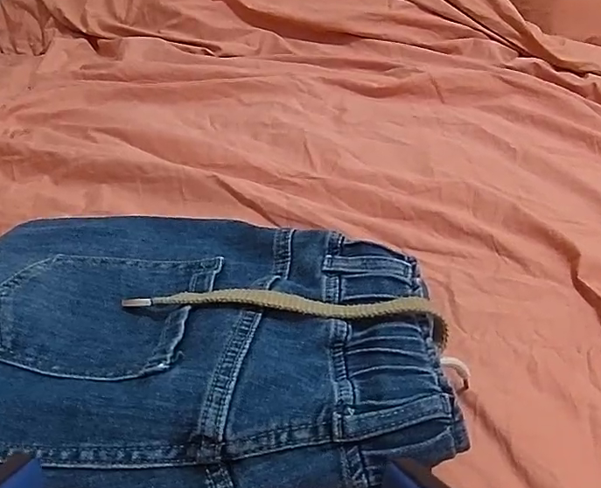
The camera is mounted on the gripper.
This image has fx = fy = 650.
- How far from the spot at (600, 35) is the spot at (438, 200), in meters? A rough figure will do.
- About 0.77 meters.
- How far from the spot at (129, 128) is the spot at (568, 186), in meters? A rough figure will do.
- About 0.46 meters.
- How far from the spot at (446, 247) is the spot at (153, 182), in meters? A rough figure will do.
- About 0.26 meters.
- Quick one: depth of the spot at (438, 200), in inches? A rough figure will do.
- About 23 inches.
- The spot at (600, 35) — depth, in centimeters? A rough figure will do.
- About 109 centimeters.
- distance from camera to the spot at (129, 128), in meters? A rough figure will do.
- About 0.68 meters.
